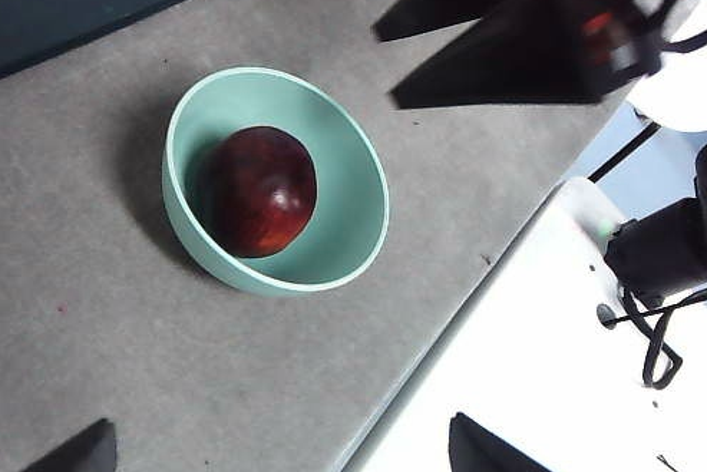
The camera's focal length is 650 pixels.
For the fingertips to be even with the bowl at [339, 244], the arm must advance 9.0 inches.
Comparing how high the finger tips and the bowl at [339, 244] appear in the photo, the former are lower.
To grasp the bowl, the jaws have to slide right.
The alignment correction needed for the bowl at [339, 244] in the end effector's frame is 1.1 inches to the right and 1.4 inches down.
